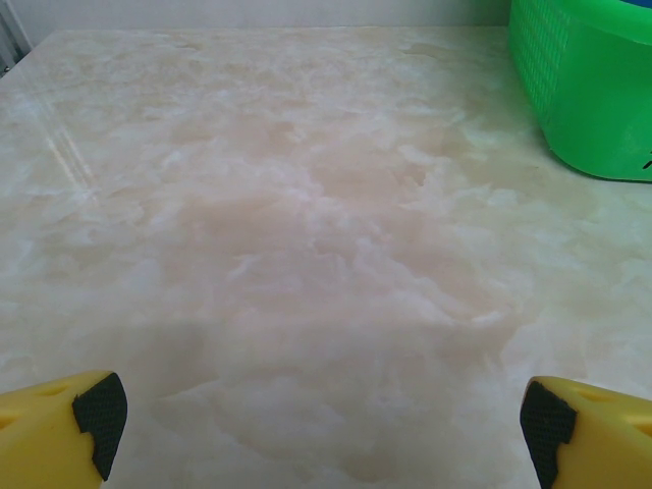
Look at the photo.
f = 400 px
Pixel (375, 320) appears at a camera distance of 17.9 cm.
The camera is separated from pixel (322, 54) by 35.7 cm.
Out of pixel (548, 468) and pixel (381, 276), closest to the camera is pixel (548, 468).
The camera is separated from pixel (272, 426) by 15.0 cm.
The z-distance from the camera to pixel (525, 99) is 30.3 cm.
